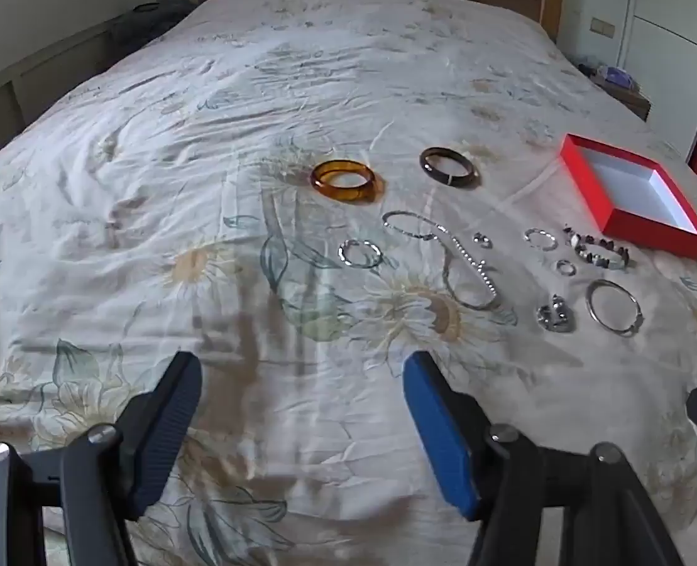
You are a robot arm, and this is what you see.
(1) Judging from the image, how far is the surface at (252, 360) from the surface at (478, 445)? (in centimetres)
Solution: 20.5
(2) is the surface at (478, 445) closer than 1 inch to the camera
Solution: No.
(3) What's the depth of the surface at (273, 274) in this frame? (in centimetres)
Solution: 31.2
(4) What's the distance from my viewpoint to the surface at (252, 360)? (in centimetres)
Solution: 26.0
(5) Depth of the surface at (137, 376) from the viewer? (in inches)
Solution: 9.0
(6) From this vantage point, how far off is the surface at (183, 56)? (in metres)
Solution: 0.900
